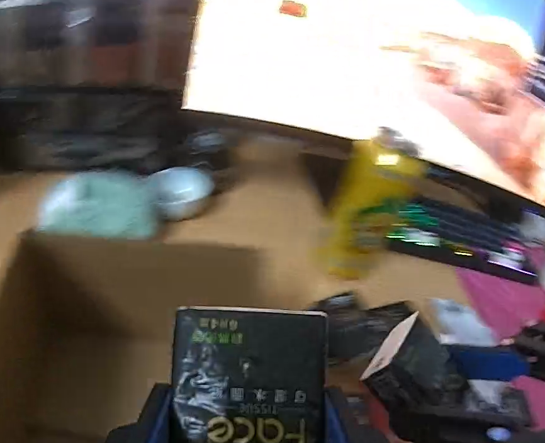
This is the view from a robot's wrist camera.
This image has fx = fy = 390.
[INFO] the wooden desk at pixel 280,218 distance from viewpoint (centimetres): 46.8
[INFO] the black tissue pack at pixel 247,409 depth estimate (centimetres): 9.7
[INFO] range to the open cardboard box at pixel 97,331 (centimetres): 27.6
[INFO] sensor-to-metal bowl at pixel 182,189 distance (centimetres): 41.5
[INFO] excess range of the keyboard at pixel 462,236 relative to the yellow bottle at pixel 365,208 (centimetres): 15.9
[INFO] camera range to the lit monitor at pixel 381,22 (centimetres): 34.0
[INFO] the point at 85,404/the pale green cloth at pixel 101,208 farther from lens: pale green cloth at pixel 101,208
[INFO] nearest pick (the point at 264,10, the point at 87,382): point at 87,382
